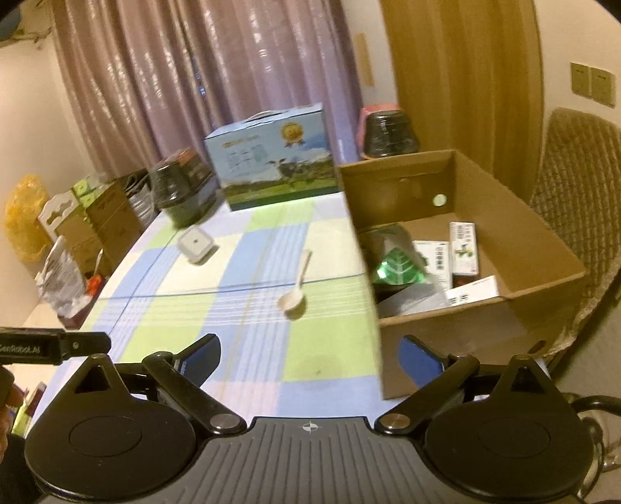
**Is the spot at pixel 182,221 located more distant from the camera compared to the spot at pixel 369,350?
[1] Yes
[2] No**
[1]

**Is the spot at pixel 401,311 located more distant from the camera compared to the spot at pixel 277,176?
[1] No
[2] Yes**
[1]

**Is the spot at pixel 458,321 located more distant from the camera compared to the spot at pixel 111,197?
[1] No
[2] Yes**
[1]

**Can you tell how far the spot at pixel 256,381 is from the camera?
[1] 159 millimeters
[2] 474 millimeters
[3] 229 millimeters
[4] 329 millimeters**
[4]

